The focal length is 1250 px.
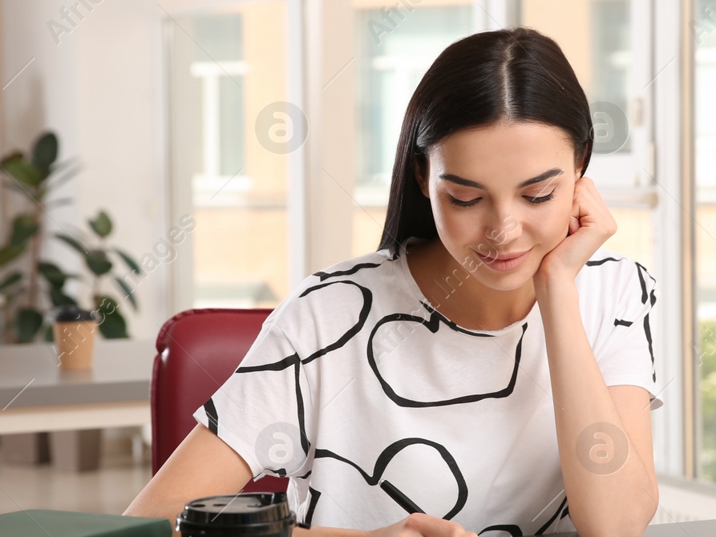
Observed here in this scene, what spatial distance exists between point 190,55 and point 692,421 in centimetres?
397

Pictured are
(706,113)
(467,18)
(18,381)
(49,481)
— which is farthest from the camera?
(49,481)

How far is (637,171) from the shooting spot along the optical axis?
3.59 meters

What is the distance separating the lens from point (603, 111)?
3.77 meters

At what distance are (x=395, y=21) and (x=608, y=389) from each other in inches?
144

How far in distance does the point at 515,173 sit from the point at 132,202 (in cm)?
564

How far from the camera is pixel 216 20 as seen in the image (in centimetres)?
646

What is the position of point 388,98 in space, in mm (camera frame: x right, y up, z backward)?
(125, 687, -5058)

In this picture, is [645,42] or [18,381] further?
[645,42]

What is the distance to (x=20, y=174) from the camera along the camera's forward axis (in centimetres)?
636

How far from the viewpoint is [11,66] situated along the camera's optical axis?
7284 mm

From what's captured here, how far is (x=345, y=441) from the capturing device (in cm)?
150

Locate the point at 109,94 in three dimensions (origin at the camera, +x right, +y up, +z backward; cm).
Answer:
(-131, 92, -669)

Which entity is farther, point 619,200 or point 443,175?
point 619,200

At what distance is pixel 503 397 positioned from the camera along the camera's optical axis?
1507mm

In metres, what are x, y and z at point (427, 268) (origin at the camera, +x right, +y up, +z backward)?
(0.09, 0.00, -1.58)

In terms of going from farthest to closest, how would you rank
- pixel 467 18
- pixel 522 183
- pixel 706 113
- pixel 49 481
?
pixel 49 481, pixel 467 18, pixel 706 113, pixel 522 183

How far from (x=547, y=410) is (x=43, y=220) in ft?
19.1

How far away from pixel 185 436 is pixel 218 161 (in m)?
5.02

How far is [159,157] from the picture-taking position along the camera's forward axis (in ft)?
22.4

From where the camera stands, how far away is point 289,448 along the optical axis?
1.49 meters

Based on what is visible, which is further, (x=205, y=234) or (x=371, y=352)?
(x=205, y=234)

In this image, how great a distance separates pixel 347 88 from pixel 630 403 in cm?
363
